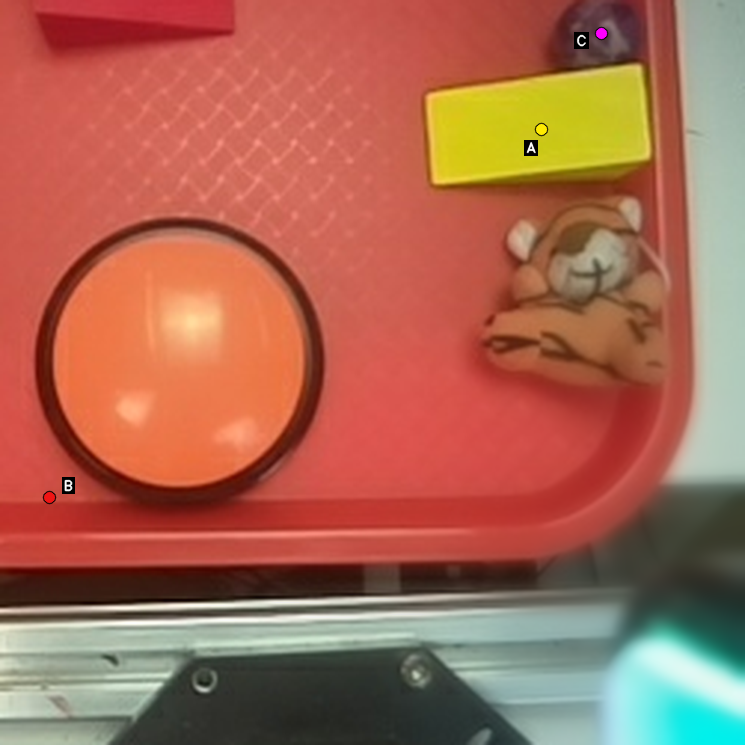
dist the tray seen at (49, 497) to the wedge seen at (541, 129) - 18.9 cm.
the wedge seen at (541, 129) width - 3.2 cm.
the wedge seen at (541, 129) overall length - 6.5 cm.
